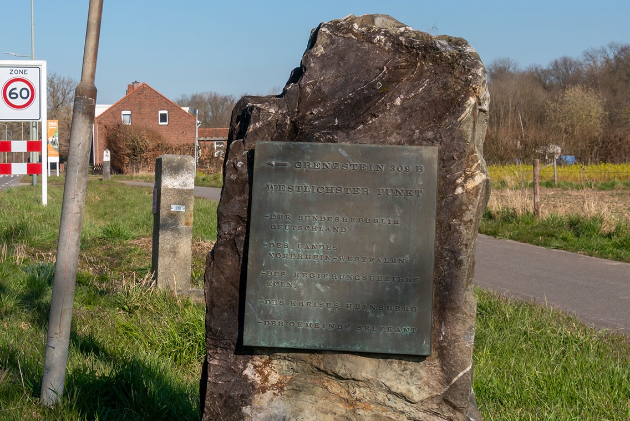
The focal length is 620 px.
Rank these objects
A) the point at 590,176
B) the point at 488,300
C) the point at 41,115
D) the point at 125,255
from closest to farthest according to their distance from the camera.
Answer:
the point at 488,300 → the point at 125,255 → the point at 41,115 → the point at 590,176

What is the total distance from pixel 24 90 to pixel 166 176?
748cm

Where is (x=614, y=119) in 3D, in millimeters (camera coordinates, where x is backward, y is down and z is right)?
(-42392, -6241, 20593)

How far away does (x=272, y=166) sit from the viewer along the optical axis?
9.11 ft

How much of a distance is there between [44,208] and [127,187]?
1228 cm

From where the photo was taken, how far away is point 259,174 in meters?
2.78

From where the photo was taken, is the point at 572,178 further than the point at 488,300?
Yes

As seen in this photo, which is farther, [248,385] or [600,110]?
[600,110]

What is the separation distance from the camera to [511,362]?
4.17 metres

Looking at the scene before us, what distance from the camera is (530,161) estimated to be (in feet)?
93.9

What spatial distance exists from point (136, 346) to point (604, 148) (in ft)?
95.5

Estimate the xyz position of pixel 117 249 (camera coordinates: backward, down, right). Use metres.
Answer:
(-9.07, 0.57, -2.90)

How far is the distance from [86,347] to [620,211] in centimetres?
1151

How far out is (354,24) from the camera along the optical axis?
9.82ft

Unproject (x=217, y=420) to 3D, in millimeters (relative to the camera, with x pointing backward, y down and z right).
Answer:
(-2837, 968, -451)

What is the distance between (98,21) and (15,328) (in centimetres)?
242

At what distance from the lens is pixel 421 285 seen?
273 cm

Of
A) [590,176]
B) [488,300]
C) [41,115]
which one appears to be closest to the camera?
[488,300]

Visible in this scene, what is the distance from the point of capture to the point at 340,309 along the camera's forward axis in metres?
2.77

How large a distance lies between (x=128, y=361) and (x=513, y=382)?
2432 mm

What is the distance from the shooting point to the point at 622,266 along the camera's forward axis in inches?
329

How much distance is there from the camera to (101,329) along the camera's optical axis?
4.75 meters
